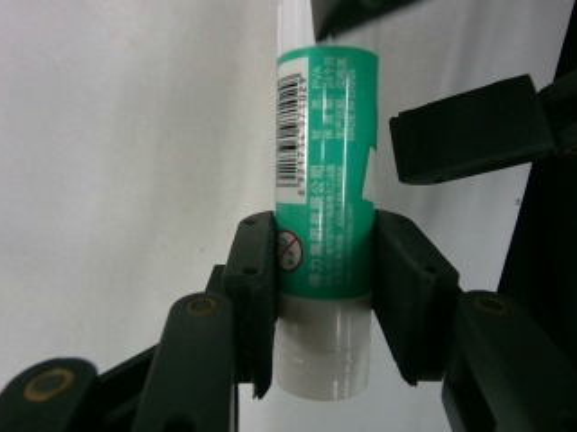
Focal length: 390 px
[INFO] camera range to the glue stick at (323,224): 3.1 in
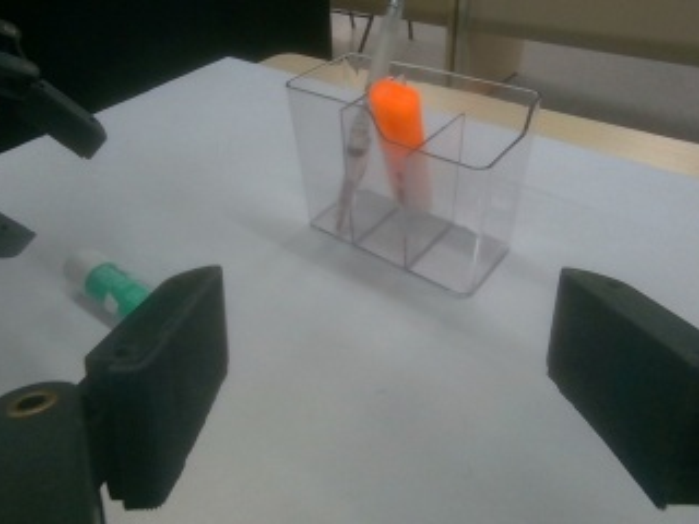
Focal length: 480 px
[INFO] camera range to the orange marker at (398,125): 9.2 in
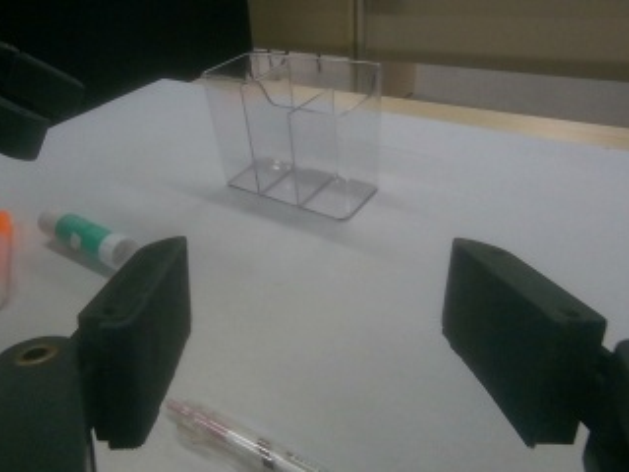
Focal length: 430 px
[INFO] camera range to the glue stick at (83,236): 11.8 in
